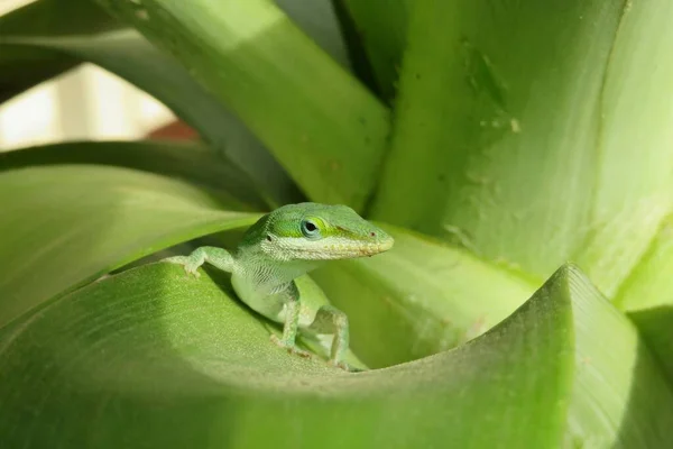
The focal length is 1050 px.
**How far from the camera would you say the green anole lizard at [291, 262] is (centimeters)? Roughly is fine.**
15 cm

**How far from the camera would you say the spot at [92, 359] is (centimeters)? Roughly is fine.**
9 cm

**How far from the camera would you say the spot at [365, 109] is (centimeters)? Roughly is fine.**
13 cm

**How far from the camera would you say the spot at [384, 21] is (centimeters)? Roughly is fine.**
14 cm

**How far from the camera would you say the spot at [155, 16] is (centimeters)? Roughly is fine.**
13 cm

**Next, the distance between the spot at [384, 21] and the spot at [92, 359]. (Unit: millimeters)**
67 mm

